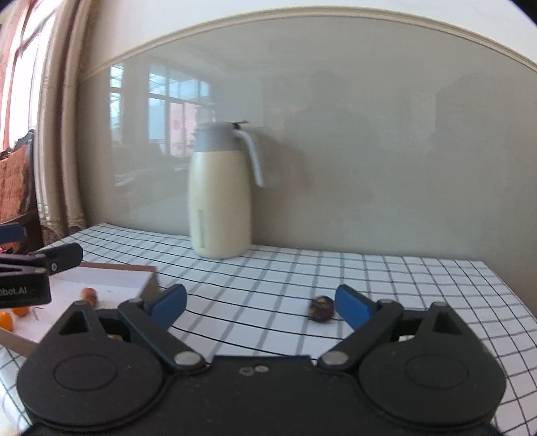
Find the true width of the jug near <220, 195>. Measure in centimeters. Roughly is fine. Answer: 12 cm
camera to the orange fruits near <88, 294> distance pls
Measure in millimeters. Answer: 310 mm
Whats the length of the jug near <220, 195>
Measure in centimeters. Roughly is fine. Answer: 27 cm
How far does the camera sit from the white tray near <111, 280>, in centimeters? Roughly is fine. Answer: 38 cm
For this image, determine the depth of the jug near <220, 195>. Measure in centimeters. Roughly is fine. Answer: 47 cm
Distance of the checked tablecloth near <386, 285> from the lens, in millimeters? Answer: 395 mm
